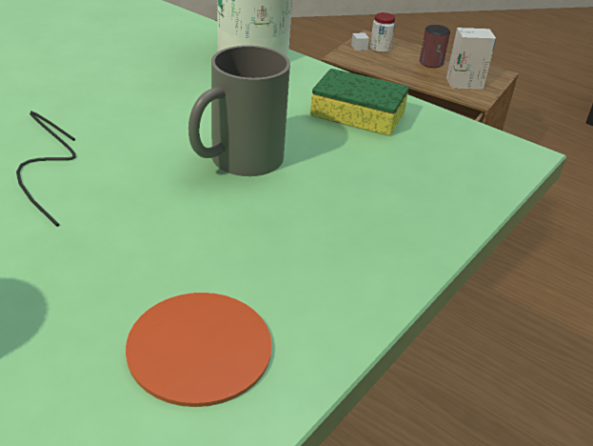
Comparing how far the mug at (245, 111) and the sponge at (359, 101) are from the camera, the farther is the sponge.
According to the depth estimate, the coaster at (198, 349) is 18.4 in from the camera.
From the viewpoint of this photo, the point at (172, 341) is 18.6 in away.
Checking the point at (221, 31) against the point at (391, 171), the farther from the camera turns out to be the point at (221, 31).
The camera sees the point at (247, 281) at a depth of 20.9 in.
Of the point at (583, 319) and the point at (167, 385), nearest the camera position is the point at (167, 385).
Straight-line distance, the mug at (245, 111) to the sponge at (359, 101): 6.1 in.
